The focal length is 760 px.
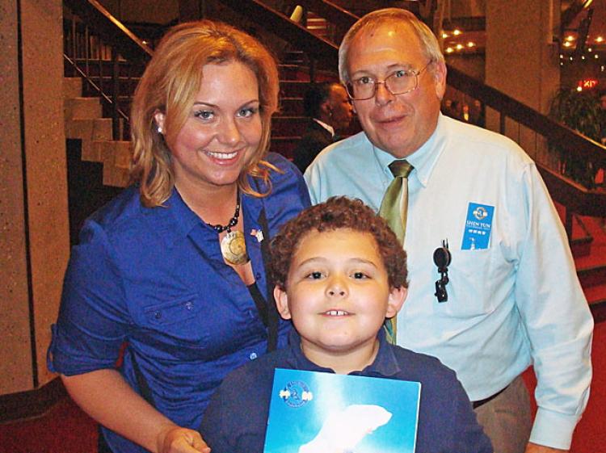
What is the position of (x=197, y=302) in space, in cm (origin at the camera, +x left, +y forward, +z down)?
(26, 185, 19)

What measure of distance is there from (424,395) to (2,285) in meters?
3.38

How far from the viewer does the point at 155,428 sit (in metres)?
1.75

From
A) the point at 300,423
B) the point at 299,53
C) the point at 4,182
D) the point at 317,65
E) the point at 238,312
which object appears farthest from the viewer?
the point at 299,53

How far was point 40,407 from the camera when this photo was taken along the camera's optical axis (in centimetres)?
459

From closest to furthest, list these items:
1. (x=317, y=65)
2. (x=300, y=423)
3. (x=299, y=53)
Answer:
(x=300, y=423), (x=317, y=65), (x=299, y=53)

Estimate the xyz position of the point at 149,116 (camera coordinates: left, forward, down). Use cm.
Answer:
(38, 188, -27)

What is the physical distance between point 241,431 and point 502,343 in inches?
34.6

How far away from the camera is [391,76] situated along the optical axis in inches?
83.0

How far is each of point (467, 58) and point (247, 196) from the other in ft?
51.3

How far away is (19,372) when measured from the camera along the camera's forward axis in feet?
14.7

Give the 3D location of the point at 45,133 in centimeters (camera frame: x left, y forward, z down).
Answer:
(152, 447, -55)

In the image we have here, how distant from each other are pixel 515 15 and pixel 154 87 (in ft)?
28.8

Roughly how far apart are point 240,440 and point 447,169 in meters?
0.99

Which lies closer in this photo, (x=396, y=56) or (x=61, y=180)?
(x=396, y=56)

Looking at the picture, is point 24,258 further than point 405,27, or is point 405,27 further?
point 24,258

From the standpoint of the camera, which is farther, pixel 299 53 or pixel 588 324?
pixel 299 53

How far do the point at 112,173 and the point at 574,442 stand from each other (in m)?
3.65

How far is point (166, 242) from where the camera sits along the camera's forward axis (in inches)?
73.4

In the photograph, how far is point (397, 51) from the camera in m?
2.09

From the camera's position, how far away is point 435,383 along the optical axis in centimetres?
161

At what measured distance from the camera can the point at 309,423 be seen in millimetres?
1482

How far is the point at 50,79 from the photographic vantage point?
14.8 ft
